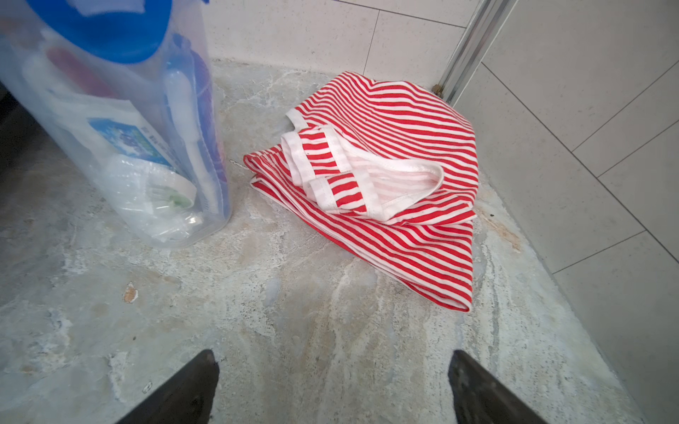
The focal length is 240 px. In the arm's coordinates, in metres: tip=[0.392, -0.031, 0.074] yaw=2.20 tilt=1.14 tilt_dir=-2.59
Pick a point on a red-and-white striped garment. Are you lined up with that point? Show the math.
Red-and-white striped garment: at (386, 176)
Going straight down, the gripper lands at: (308, 384)
Error right in the picture ≈ 0.067 m
Error up in the picture ≈ 0.163 m
Picture right, in the arm's axes = (cos(yaw), sin(yaw)) = (cos(2.20), sin(2.20)) = (-0.589, 0.808)
Picture up, in the arm's axes = (-sin(yaw), cos(yaw)) = (-0.808, -0.589)
Move = error right × picture right + error up × picture up = 0.067 × (-0.589, 0.808) + 0.163 × (-0.808, -0.589) = (-0.171, -0.042) m
New position = tip + move = (0.392, -0.031) + (-0.171, -0.042) = (0.221, -0.073) m
Distance to move = √((-0.171)² + (-0.042)²) = 0.176 m
Lined up (within 0.02 m)? 0.176 ≥ 0.02, so no
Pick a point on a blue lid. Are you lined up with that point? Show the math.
Blue lid: at (113, 32)
Going straight down, the gripper lands at: (308, 384)
Error right in the picture ≈ -0.086 m
Error up in the picture ≈ 0.082 m
Picture right, in the arm's axes = (cos(yaw), sin(yaw)) = (cos(2.20), sin(2.20)) = (-0.589, 0.808)
Picture up, in the arm's axes = (-sin(yaw), cos(yaw)) = (-0.808, -0.589)
Move = error right × picture right + error up × picture up = -0.086 × (-0.589, 0.808) + 0.082 × (-0.808, -0.589) = (-0.016, -0.118) m
New position = tip + move = (0.392, -0.031) + (-0.016, -0.118) = (0.376, -0.149) m
Distance to move = √((-0.016)² + (-0.118)²) = 0.119 m
Lined up (within 0.02 m)? 0.119 ≥ 0.02, so no
